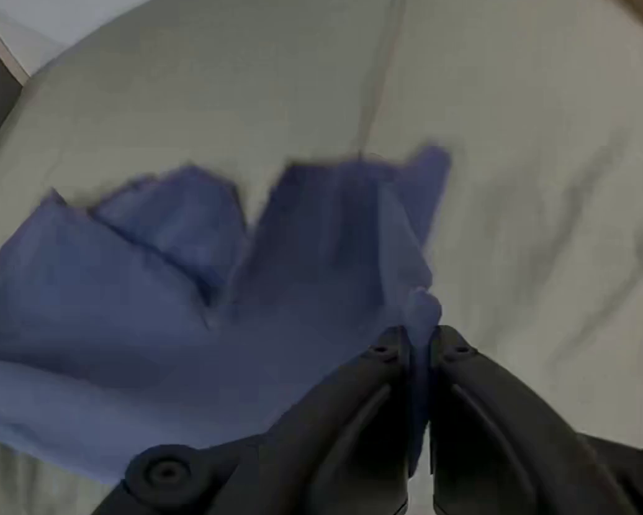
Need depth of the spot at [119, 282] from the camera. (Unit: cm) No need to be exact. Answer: roughly 29 centimeters
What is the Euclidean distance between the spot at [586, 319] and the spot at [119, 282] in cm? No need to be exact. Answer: roughly 36 centimeters
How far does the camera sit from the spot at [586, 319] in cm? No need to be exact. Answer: roughly 17 centimeters
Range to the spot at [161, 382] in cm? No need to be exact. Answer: roughly 25 centimeters
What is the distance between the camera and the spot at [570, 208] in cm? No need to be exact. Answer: roughly 20 centimeters
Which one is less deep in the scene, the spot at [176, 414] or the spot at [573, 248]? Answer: the spot at [573, 248]
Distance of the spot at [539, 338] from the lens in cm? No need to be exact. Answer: roughly 18 centimeters
